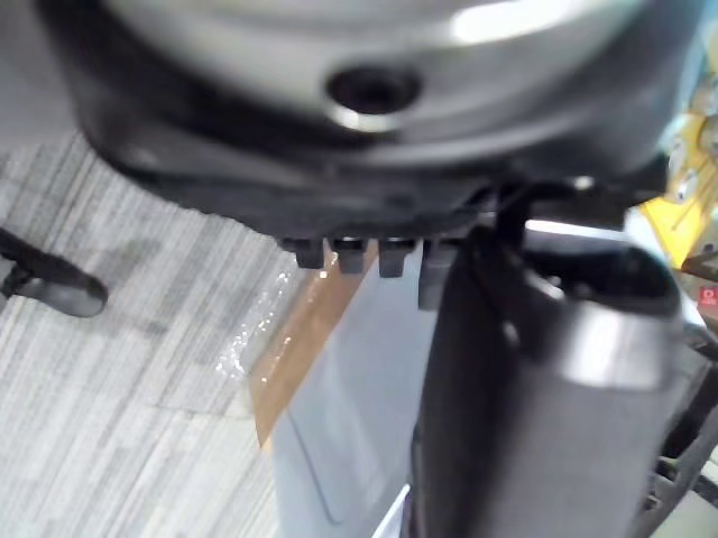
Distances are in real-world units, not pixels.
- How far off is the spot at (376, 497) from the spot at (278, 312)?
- 49.4cm.
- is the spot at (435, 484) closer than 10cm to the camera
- Yes.
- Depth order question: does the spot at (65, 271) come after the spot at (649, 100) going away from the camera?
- Yes.
